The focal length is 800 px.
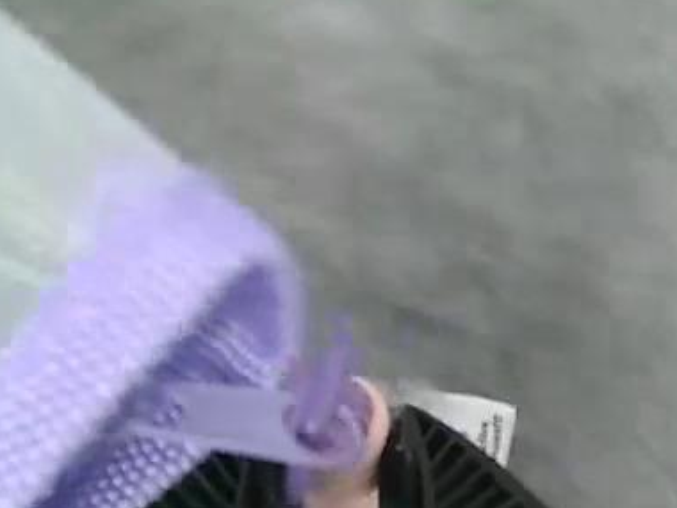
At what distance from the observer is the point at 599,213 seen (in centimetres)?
22.0

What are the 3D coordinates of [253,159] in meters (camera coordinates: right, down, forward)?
(-0.021, -0.023, 0.200)

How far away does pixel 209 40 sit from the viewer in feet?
0.661

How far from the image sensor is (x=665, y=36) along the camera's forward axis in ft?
0.766

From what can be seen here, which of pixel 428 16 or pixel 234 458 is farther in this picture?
pixel 428 16

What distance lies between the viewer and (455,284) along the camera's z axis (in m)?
0.207

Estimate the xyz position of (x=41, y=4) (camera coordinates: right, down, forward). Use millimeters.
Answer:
(-68, -57, 194)

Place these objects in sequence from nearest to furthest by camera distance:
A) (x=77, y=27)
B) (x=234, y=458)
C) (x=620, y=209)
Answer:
(x=234, y=458)
(x=77, y=27)
(x=620, y=209)

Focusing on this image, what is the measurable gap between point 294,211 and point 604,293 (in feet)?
0.290

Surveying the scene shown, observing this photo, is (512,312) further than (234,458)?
Yes

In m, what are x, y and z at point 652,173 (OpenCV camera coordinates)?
(0.090, -0.023, 0.226)

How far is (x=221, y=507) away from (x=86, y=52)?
0.130 m

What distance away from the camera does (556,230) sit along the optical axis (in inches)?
8.51

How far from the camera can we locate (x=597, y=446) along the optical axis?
21.0 centimetres

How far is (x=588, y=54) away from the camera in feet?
0.743

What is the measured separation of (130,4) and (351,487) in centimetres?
13.2

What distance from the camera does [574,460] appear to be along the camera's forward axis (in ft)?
0.682

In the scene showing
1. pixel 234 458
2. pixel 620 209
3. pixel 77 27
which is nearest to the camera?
pixel 234 458

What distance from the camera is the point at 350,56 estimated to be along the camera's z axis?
21.0cm

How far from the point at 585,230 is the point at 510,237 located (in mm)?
23

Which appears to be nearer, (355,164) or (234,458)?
(234,458)

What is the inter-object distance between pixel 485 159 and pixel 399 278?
41mm

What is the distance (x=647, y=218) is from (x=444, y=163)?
0.062 m
